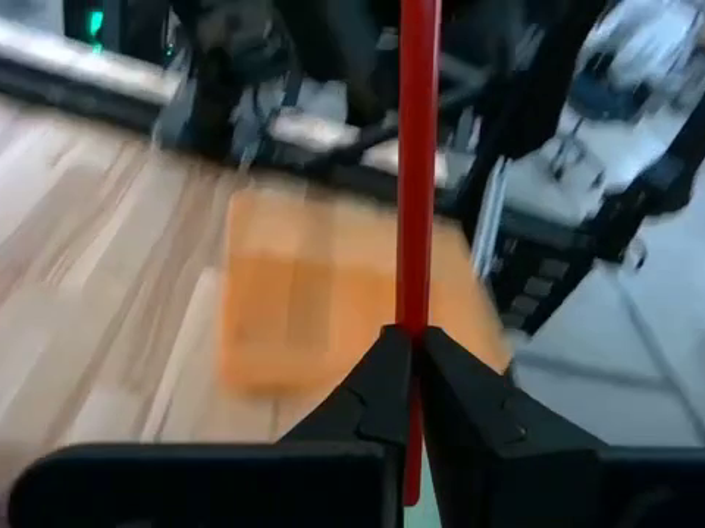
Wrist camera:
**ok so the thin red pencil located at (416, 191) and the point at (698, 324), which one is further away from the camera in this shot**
the point at (698, 324)

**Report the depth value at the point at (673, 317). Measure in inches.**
90.7 inches

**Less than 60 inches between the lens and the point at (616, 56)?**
no

